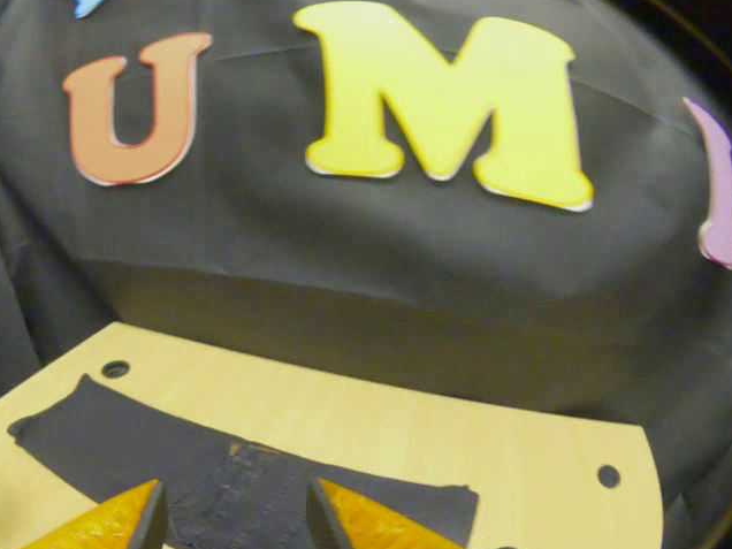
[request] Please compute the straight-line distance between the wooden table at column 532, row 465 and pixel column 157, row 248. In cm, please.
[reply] Approx. 73.9 cm
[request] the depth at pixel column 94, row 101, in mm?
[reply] Approx. 476 mm
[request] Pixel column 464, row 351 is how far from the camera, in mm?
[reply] Approx. 546 mm
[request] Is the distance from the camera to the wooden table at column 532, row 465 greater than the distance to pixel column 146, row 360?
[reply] No
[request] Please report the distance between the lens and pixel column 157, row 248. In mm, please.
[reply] Approx. 576 mm
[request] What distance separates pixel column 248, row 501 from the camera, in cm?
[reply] Approx. 29.5 cm
